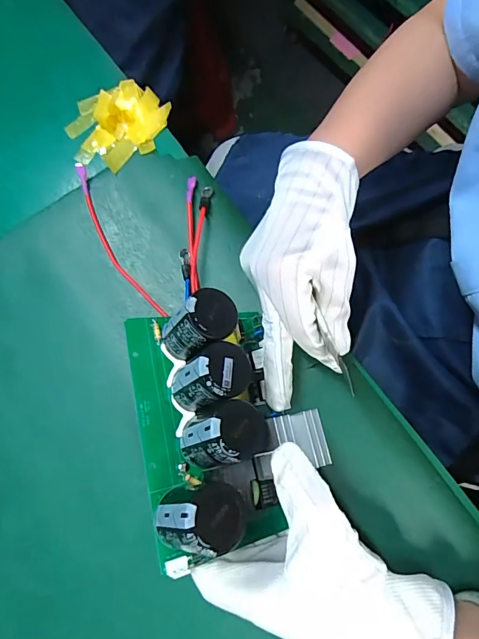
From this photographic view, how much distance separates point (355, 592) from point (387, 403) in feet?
0.467

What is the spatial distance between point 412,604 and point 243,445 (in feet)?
0.409

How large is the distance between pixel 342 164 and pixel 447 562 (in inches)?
11.47

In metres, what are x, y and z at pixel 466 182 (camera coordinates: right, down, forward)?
(0.181, -0.109, 0.322)

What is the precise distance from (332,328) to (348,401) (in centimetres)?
6.7

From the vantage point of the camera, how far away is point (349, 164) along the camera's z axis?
0.943 ft

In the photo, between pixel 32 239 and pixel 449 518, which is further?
pixel 32 239

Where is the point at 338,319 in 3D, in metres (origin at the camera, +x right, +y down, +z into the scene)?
(0.072, 0.000, 0.296)

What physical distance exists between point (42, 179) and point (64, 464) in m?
0.251

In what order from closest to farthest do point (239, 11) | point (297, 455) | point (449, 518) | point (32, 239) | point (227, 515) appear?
point (227, 515)
point (297, 455)
point (449, 518)
point (32, 239)
point (239, 11)

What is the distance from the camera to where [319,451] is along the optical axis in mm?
266

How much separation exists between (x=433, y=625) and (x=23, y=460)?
0.295 metres

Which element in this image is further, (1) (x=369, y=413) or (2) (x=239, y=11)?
(2) (x=239, y=11)

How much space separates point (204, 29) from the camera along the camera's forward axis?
1.034m

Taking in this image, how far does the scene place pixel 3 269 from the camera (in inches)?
14.37

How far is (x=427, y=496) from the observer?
0.302m

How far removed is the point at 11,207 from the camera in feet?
1.245

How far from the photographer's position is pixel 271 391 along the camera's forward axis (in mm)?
293

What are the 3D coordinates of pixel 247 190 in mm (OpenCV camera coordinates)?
(12, -165, 535)

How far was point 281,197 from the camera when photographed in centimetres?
29.1

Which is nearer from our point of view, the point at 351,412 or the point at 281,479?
the point at 281,479

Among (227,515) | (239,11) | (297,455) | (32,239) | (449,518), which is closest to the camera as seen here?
(227,515)

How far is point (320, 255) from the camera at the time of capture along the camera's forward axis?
0.891 feet
